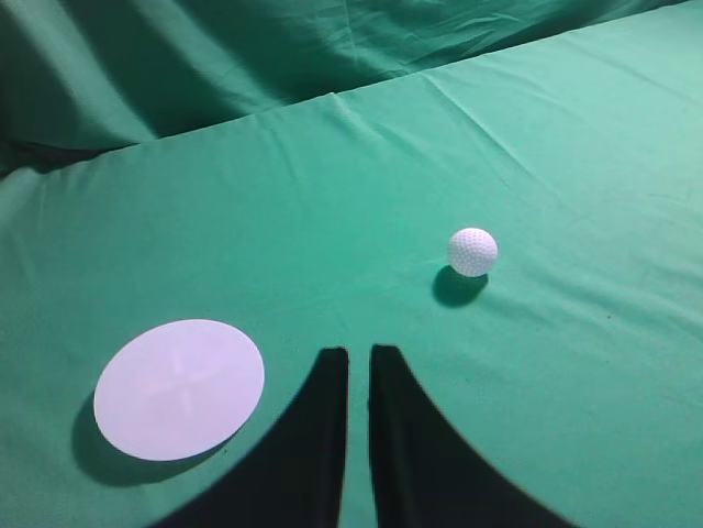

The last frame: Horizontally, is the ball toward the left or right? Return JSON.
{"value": "right"}

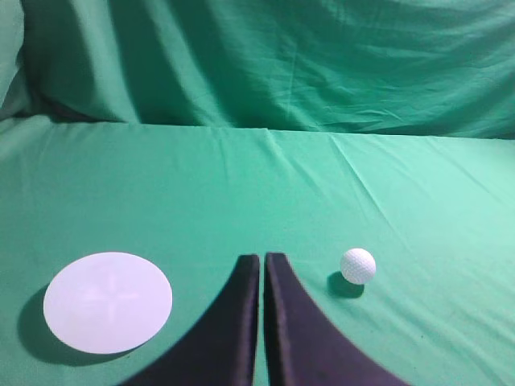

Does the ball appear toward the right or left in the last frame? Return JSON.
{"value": "right"}

